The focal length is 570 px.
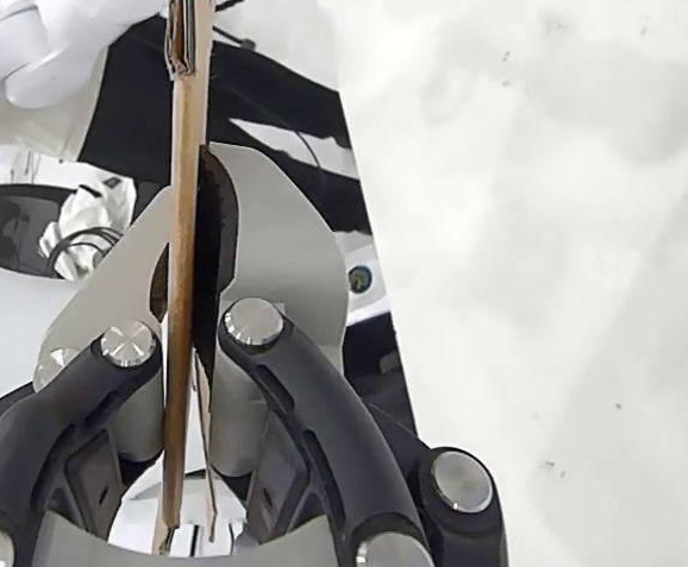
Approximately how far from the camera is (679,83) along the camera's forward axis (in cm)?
35.0

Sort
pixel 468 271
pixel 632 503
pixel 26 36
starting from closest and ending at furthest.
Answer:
pixel 632 503
pixel 468 271
pixel 26 36

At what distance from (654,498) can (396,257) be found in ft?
0.771

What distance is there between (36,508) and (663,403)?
0.351 meters

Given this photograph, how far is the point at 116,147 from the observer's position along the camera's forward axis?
86.5 cm

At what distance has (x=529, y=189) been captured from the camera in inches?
16.48

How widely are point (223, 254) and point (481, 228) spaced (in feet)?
1.203

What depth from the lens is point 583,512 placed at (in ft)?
1.243

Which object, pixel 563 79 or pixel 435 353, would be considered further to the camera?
pixel 435 353

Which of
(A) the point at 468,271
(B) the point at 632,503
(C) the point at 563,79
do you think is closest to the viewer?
(B) the point at 632,503

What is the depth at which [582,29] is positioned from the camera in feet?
1.294

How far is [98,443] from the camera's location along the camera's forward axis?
7.9 centimetres

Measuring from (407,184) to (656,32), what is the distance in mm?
209

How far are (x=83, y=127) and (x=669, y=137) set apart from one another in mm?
765

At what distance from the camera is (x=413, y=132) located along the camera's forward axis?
1.648ft

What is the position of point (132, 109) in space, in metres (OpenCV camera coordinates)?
(-0.343, -0.267, 0.840)

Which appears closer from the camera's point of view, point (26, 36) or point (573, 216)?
point (573, 216)

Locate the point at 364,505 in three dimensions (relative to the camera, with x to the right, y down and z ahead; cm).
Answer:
(0.1, 2.5, 7.2)

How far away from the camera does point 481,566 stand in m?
0.075

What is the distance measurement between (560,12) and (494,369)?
0.251 metres

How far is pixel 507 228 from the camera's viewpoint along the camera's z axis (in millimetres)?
430

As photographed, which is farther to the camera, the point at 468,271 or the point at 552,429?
the point at 468,271

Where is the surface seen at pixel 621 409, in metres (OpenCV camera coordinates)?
(0.149, 0.069, 0.368)
